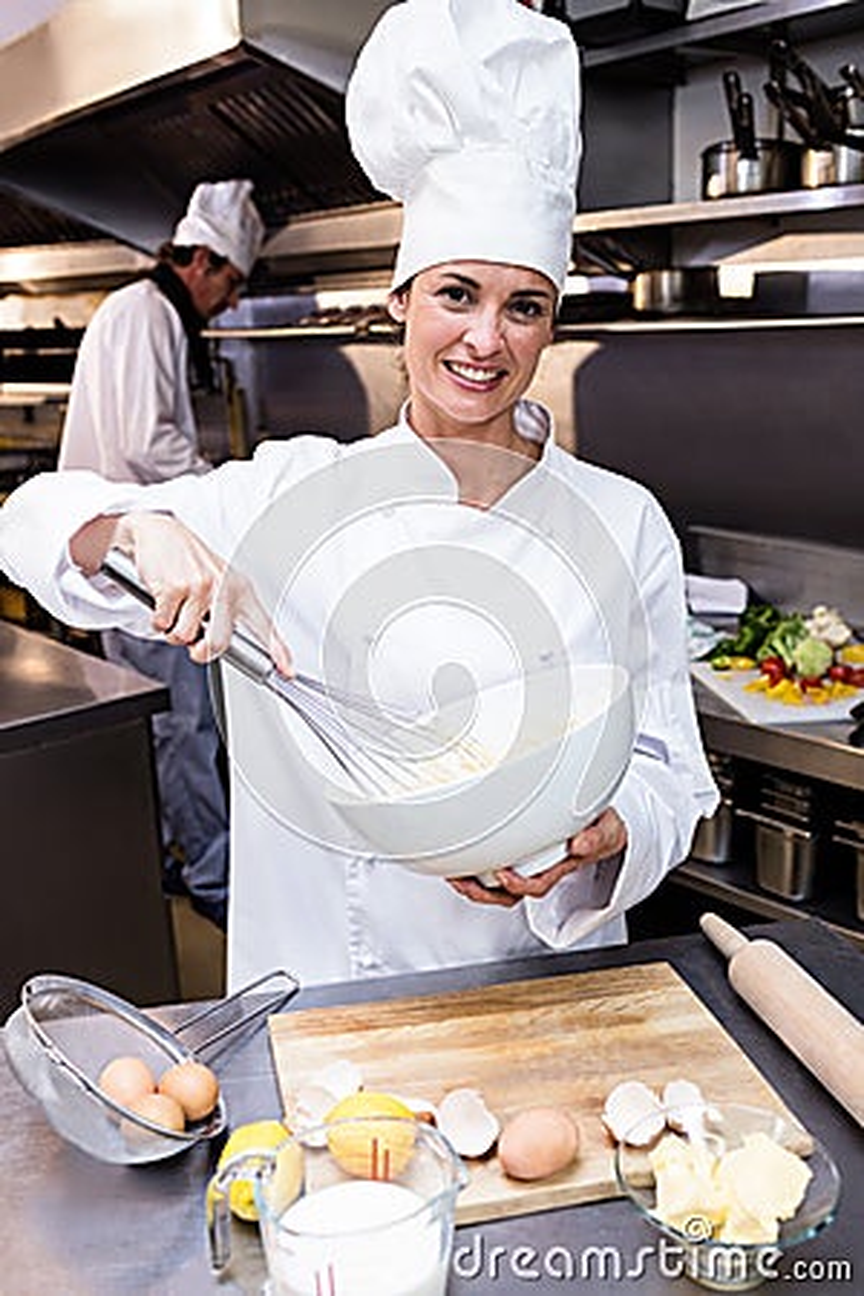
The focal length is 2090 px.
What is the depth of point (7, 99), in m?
4.828
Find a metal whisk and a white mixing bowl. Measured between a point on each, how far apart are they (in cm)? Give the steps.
Metal whisk: at (344, 715), depth ≈ 182.2 cm
White mixing bowl: at (516, 784), depth ≈ 157.7 cm
Difference across the image ≈ 14.8 cm
Depth difference = 182.2 - 157.7 = 24.5 cm
Straight-line distance = sqrt(difference across the image^2 + depth difference^2) = sqrt(14.8^2 + 24.5^2) = 28.6 cm
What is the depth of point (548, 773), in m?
1.580
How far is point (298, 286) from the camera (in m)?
5.039
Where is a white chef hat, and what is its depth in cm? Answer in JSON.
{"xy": [223, 223], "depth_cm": 438.4}
